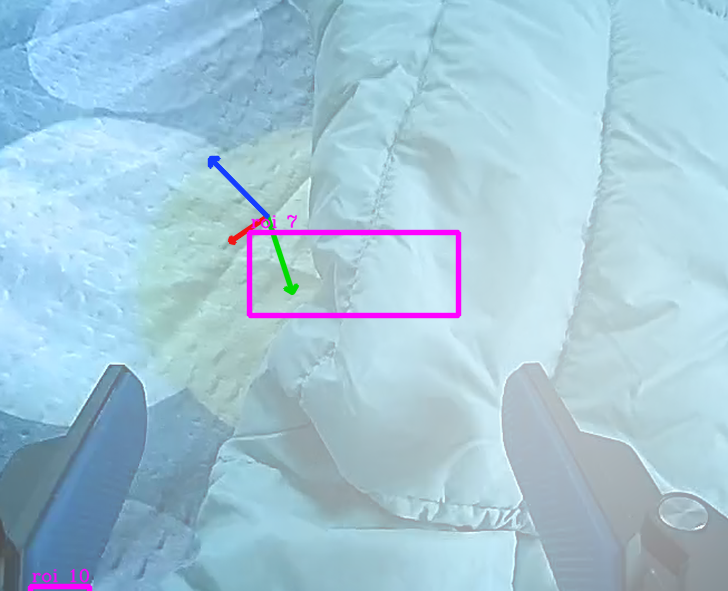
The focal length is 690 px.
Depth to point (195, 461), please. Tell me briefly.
Around 5.6 inches.
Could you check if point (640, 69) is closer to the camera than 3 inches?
nope
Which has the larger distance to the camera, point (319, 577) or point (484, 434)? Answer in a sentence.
That would be point (484, 434).
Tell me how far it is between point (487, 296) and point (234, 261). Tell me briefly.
Around 2.6 inches, point to point.
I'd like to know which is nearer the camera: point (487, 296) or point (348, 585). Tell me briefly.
Point (348, 585), by the look of it.
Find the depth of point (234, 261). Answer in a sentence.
The depth is 6.7 inches.
